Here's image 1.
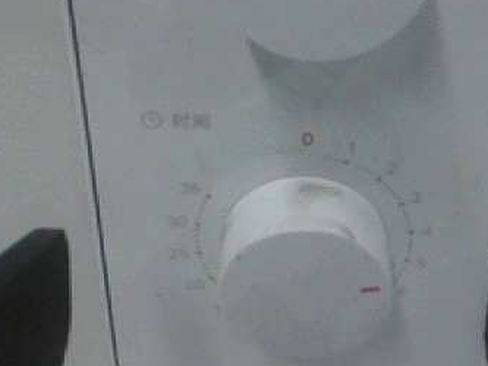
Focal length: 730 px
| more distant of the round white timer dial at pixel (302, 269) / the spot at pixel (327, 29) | the round white timer dial at pixel (302, 269) |
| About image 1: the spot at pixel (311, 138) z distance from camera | 152 mm |
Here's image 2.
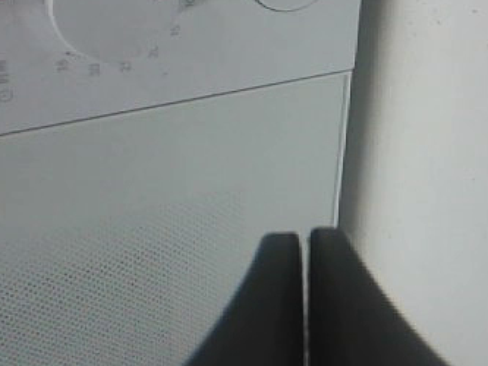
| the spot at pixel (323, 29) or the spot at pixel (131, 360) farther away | the spot at pixel (131, 360) |
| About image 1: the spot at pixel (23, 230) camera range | 172 mm |
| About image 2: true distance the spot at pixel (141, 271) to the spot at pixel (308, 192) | 73 mm |
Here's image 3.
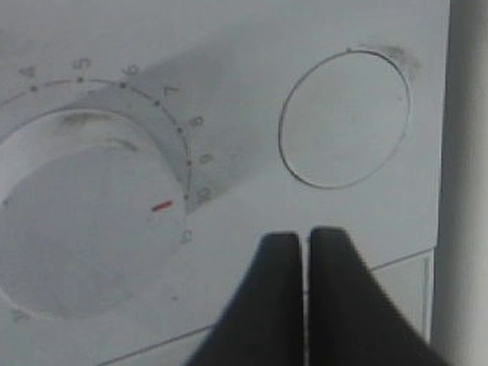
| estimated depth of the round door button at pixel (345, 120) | 170 mm |
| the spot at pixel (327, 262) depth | 107 mm |
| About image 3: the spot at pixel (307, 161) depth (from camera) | 172 mm |
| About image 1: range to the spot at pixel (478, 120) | 147 mm |
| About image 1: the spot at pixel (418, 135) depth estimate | 150 mm |
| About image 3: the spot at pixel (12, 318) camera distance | 162 mm |
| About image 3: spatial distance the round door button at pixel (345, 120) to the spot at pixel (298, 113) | 13 mm |
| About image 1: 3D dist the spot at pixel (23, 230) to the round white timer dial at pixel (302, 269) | 65 mm |
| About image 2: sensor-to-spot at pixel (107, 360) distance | 309 mm |
